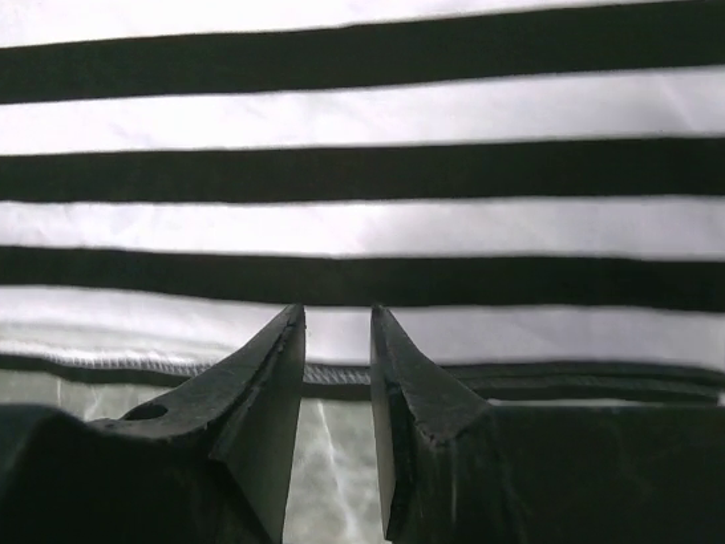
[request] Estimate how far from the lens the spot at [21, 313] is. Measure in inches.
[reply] Maybe 8.8 inches.
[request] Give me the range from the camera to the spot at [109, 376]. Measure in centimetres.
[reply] Estimated at 22.6 centimetres.
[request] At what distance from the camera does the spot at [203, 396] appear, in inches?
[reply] Roughly 3.3 inches.
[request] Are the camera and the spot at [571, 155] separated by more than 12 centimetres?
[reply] yes
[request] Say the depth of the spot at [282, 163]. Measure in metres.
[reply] 0.181 metres or so.
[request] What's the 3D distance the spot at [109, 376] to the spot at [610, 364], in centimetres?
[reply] Estimated: 20.2 centimetres.
